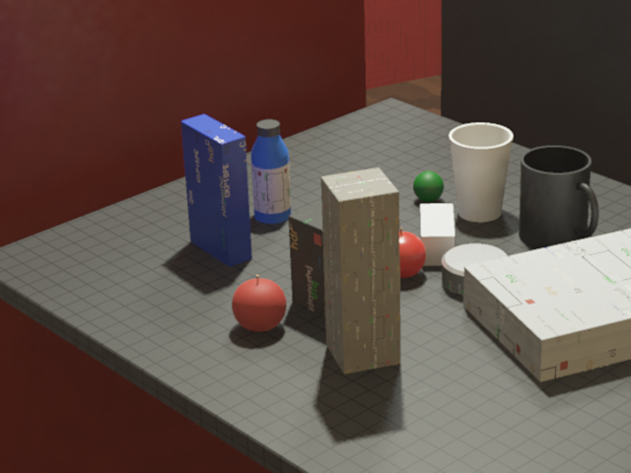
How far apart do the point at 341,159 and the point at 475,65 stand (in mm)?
349

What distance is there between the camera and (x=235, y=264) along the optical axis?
6.820ft

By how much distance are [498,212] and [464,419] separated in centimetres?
49.3

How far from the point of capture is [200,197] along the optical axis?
2083mm

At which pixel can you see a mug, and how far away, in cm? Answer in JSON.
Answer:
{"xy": [556, 197], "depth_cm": 204.9}

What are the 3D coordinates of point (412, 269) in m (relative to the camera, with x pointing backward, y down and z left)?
(-2.010, 0.041, -0.121)

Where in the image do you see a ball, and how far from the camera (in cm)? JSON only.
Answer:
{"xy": [428, 186], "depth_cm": 220.1}

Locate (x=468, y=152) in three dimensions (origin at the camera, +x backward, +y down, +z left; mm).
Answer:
(-2113, -111, -201)

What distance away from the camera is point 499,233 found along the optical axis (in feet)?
7.010

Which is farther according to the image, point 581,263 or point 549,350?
point 581,263

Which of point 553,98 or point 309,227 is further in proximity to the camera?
point 553,98

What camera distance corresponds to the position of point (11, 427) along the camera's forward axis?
2.354 meters

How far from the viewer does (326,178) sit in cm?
178.6

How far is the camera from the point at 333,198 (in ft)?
5.755

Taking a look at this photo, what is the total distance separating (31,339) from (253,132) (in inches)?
18.60

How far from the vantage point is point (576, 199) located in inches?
80.97

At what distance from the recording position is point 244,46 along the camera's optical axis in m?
2.422

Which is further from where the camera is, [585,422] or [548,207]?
[548,207]

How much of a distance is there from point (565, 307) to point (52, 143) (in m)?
0.792
